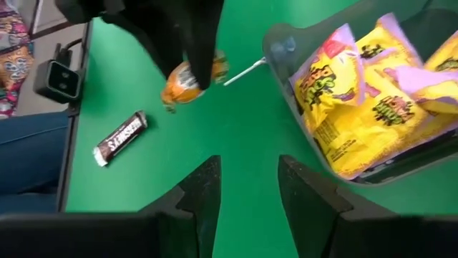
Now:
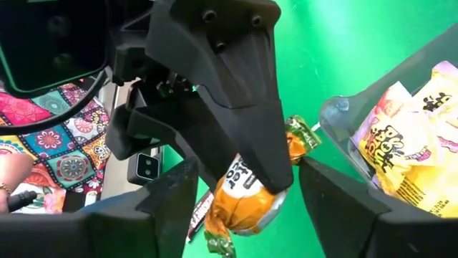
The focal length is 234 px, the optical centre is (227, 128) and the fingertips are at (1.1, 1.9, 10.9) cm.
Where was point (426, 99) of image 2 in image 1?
[365, 47]
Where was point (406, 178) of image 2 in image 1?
[328, 119]
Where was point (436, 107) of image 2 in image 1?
[370, 57]
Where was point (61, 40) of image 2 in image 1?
out of view
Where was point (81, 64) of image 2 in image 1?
out of view
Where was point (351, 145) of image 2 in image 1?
[288, 84]
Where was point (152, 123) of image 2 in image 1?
out of view
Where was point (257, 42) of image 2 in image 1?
out of view
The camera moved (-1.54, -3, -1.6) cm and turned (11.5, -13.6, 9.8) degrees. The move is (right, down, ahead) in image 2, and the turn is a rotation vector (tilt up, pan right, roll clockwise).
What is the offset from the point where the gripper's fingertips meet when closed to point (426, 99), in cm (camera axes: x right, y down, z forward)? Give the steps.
In image 1: (365, 47)
Lens distortion: small
Corrected for the turn = (365, 47) rotated by (-11.5, 13.6, -9.8) degrees = (426, 58)
Disparity in y = 58 - 99 = -41 px
Pixels from centre = 58 - 128 = -70 px
Depth = (focal length × move down - pixels from centre × move ahead) / disparity = (234 × (-3) - (-70) × (-1.6)) / (-41) = (-702 - 112) / (-41) = -814 / (-41) = 19.9 cm
Right of the camera ≈ 17.2 cm
Down from the camera ≈ -2.5 cm
From the fingertips = (right, down, depth) - fingertips = (17.2, -2.5, 19.9) - (1.1, 1.9, 10.9) = (16.1, -4.4, 9.0) cm
Between the fingers? no
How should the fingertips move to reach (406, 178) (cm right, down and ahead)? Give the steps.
In image 1: (328, 119)
Lens distortion: small
Corrected for the turn = (328, 119) rotated by (-11.5, 13.6, -9.8) degrees = (404, 143)
Disparity in y = 143 - 178 = -35 px
Pixels from centre = 143 - 128 = 15 px
Depth = (focal length × move down - pixels from centre × move ahead) / disparity = (234 × (-3) - 15 × (-1.6)) / (-35) = (-702 - (-24)) / (-35) = -678 / (-35) = 19.4 cm
Right of the camera ≈ 15.1 cm
Down from the camera ≈ 4.3 cm
From the fingertips = (right, down, depth) - fingertips = (15.1, 4.3, 19.4) - (1.1, 1.9, 10.9) = (14.0, 2.4, 8.5) cm
Between the fingers? no
